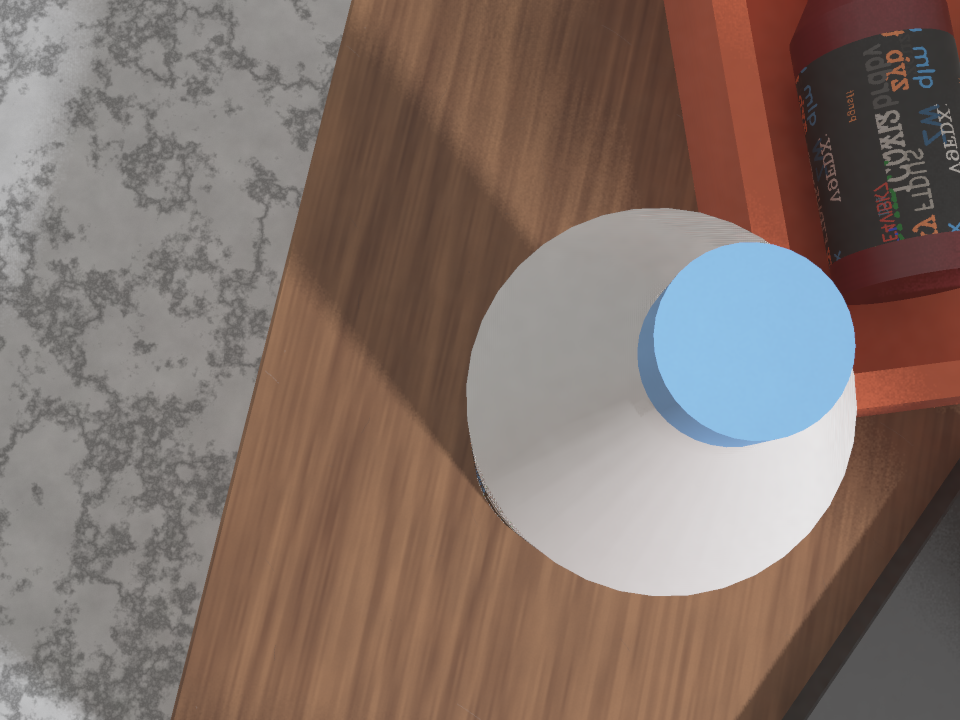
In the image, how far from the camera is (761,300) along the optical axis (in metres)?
0.152

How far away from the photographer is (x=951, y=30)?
427 mm

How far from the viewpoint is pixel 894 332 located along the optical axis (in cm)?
46.3

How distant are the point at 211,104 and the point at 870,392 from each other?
0.903 m

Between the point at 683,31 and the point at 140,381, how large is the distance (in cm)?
77.9

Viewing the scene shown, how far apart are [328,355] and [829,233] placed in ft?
0.746

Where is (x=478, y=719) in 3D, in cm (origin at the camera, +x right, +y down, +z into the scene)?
(-0.1, 15.7, 44.2)

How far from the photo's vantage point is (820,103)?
43.2 centimetres

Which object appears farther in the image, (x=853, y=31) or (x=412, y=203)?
(x=412, y=203)

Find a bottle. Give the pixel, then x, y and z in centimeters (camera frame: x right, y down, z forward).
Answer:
(663,401), at (2.8, 0.6, 15.7)

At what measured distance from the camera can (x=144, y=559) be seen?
1046mm

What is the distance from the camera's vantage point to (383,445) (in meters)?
0.459

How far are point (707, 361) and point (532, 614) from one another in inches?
12.55

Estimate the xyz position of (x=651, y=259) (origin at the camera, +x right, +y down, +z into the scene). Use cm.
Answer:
(3.3, -1.9, 19.4)

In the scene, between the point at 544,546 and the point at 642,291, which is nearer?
the point at 642,291

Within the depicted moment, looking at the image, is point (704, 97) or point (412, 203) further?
point (412, 203)

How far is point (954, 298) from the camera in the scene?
46.6cm

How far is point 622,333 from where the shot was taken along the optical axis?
0.179 m
